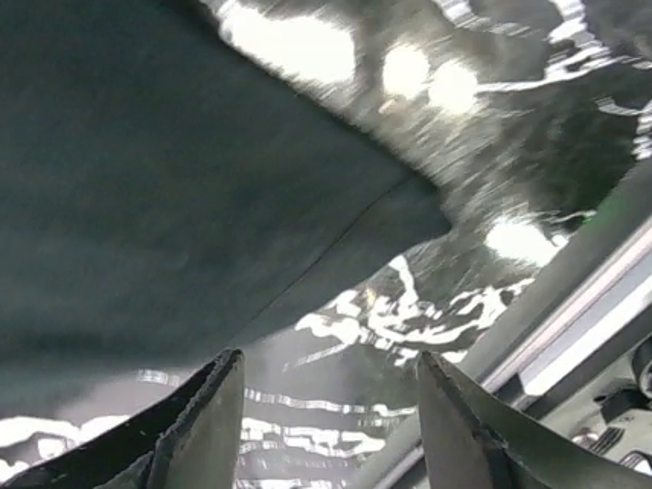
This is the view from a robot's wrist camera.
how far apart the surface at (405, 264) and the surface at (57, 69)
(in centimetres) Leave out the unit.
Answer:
11.5
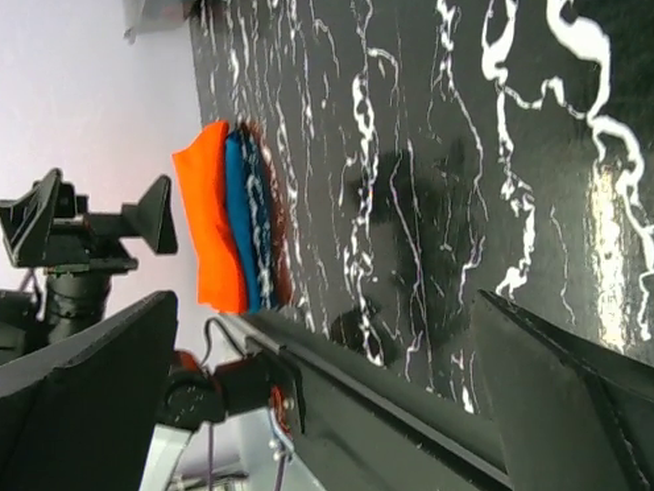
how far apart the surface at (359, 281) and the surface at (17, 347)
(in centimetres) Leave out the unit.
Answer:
32.1
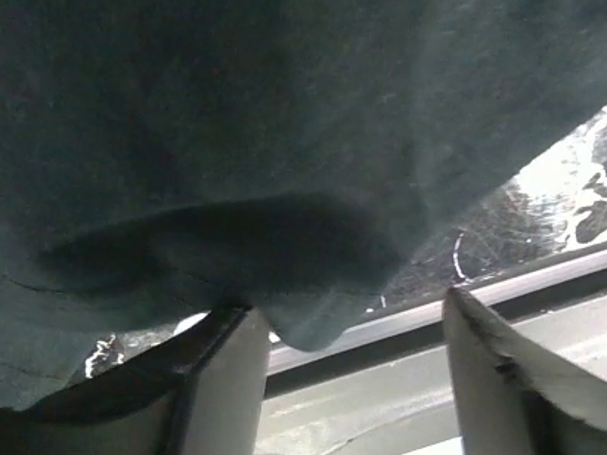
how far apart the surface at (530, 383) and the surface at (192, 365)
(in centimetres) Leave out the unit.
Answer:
5.1
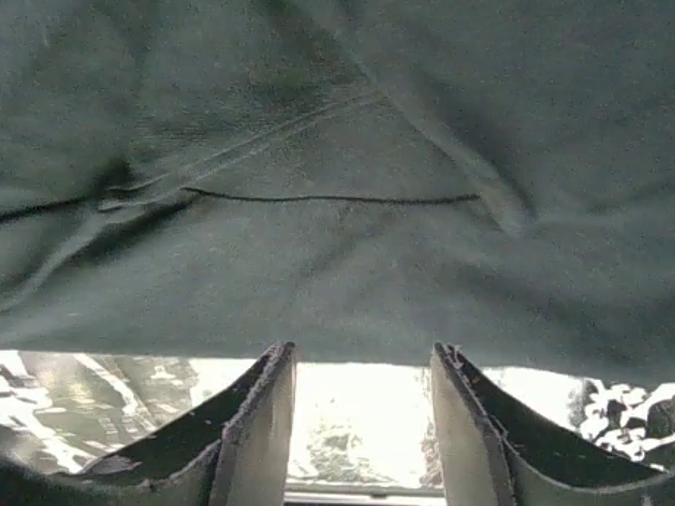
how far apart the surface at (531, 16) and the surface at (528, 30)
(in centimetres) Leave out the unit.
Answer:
0.3
